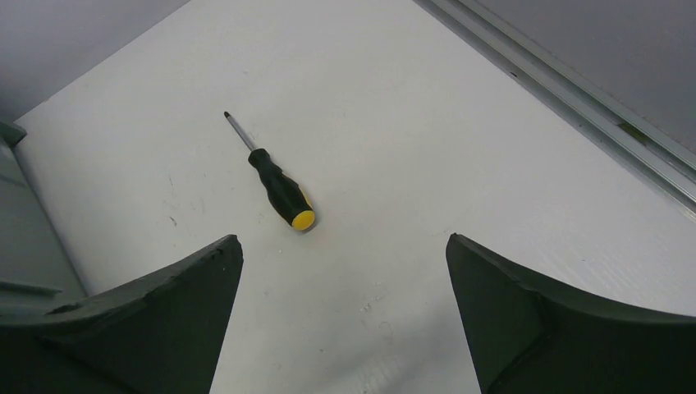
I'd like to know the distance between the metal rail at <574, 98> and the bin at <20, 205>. Around 47.1 centimetres.
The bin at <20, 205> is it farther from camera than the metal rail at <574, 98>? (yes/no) Yes.
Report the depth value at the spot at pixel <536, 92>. 26.0 centimetres from the camera.
